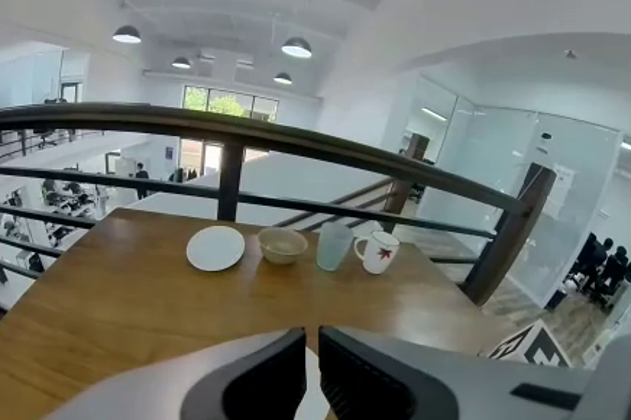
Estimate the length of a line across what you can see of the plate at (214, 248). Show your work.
Real size ≈ 12.5 cm
Opposite edges: (187, 249), (243, 249)
Apparent size = 243 - 187 = 56 px
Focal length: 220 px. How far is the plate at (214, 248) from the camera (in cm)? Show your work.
Depth = focal length × real size / apparent size = 220 × 12.5 / 56 = 49.1 cm
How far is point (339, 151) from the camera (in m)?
0.626
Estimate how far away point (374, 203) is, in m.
2.321
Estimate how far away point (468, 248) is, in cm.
307.0
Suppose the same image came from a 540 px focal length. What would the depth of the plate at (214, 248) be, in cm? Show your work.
Depth = focal length × real size / apparent size = 540 × 12.5 / 56 = 120.5 cm
